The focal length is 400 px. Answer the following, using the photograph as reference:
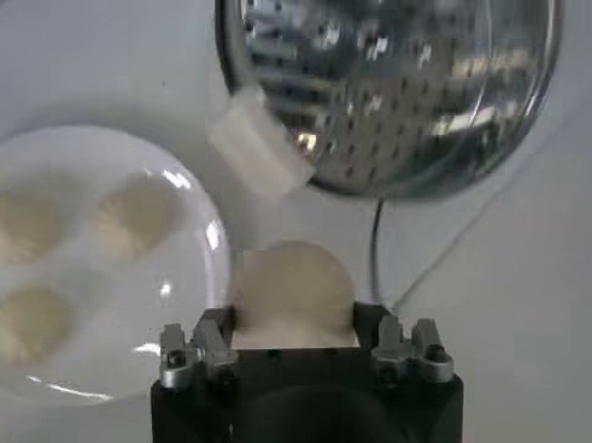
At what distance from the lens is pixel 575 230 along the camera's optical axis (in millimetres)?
708

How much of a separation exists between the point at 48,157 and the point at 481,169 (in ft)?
1.428

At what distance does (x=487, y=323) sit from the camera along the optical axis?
0.664 m

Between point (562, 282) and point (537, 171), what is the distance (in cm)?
21.1

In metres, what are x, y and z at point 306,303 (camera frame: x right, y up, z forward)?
(0.006, -0.046, 0.221)

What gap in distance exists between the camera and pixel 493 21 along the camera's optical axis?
0.407m

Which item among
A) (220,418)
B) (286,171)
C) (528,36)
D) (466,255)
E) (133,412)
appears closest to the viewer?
(220,418)

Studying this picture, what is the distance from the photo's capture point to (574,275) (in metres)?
0.720

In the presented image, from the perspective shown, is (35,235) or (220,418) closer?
(220,418)

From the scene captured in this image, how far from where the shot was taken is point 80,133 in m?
0.417

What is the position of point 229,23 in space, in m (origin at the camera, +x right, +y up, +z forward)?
(-0.054, 0.160, 0.322)

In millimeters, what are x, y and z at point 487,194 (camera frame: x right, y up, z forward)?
(305, 43, 640)

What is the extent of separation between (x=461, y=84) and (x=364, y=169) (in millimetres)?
133

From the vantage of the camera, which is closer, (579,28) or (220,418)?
(220,418)

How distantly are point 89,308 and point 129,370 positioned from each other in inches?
3.60

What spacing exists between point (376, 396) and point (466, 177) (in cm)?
27.2

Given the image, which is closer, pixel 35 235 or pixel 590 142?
pixel 35 235

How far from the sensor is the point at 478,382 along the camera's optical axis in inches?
26.50

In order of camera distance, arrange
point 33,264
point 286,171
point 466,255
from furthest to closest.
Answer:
point 466,255, point 33,264, point 286,171

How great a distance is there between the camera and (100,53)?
1.428 ft

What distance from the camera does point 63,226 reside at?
441 mm

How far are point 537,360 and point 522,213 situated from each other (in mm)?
276

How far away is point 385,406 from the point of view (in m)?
0.132
